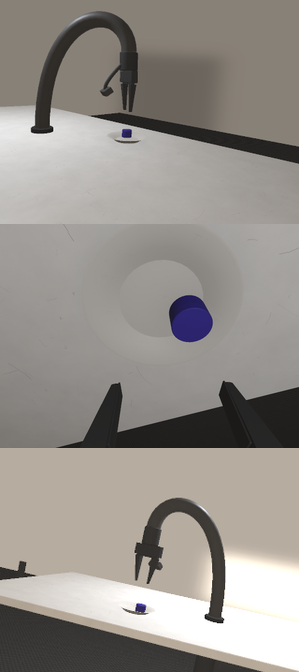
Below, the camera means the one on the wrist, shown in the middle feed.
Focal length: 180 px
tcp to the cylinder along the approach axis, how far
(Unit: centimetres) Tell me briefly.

The along-axis distance from the fingertips to the cylinder works out to 9 cm.

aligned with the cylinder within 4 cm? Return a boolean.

true

